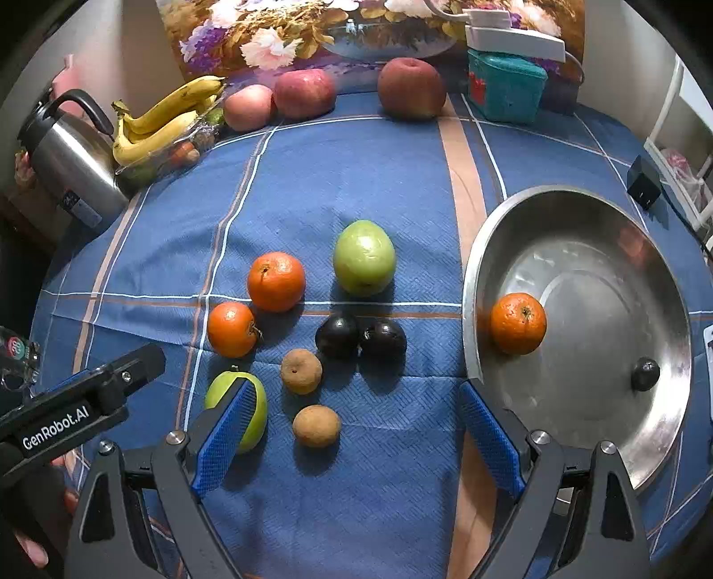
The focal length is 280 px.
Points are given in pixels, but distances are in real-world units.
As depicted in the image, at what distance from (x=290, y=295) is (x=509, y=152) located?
0.244 metres

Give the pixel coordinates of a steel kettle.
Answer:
[71,173]

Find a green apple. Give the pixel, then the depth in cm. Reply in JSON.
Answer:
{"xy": [365, 258], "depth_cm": 15.1}

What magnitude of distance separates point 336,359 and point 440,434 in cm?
7.8

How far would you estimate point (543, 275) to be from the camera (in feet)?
0.538

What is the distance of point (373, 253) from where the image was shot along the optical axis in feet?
0.498

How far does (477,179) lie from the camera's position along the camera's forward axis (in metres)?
0.195

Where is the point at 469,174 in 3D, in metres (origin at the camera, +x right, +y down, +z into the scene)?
(0.097, -0.112, 0.198)

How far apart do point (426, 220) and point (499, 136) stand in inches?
6.24

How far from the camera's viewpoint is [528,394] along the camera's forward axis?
0.139m

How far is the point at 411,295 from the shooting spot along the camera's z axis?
17.3 centimetres

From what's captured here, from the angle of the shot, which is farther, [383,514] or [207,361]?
[207,361]

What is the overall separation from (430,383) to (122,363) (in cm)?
16.4

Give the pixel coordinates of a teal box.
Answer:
[506, 87]

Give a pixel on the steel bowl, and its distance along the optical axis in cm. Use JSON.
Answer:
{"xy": [472, 275], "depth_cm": 13.9}

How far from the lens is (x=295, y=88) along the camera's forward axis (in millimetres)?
234

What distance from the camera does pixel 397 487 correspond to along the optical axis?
5.20 inches

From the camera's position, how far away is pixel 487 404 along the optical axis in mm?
89

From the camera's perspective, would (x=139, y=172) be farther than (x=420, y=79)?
Yes

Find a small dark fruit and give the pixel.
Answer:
[645,374]

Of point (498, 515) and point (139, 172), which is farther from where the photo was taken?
point (139, 172)

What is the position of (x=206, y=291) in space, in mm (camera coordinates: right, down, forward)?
(-122, -12, 200)
